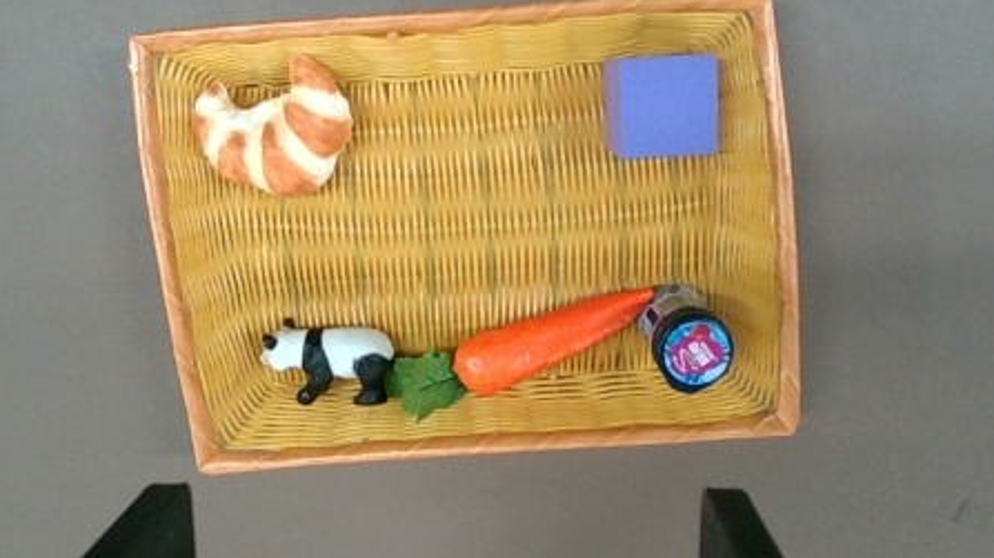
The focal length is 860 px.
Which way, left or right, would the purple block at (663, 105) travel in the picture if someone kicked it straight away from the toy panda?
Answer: Right.
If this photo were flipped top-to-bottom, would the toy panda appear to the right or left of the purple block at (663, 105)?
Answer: Left.
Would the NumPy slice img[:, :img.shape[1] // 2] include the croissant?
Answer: Yes.
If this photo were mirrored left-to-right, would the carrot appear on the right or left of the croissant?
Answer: Left.
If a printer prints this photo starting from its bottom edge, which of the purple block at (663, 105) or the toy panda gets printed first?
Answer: The toy panda.
